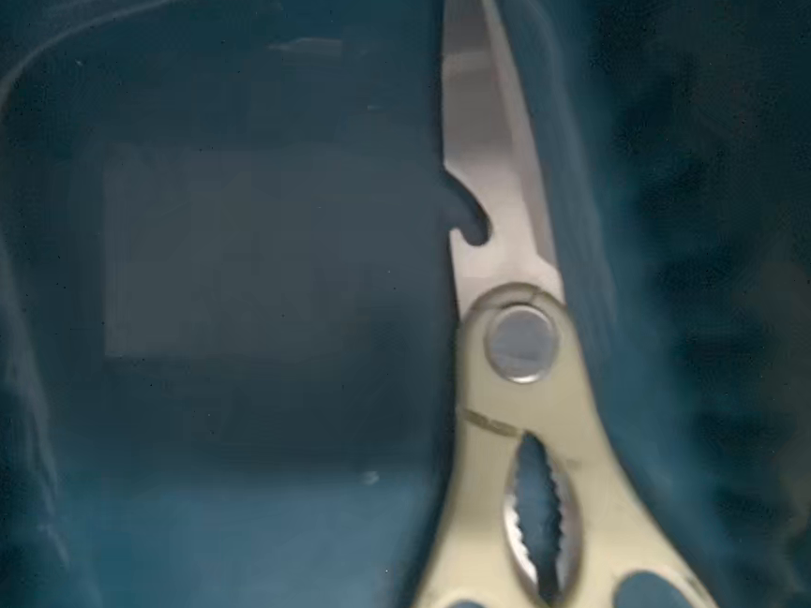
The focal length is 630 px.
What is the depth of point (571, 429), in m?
0.132
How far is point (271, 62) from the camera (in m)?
0.136
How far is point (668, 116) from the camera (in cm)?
10.7
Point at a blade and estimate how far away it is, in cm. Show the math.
Position in the image: (490, 150)
Opposite edges: (441, 117), (525, 107)
Apparent size = sqrt((525 - 441)**2 + (117 - 107)**2) = 85 px
Real size ~ 1.8 cm
Distance = focal length * real size / apparent size = 630 * 1.8 / 85 = 13.3 cm
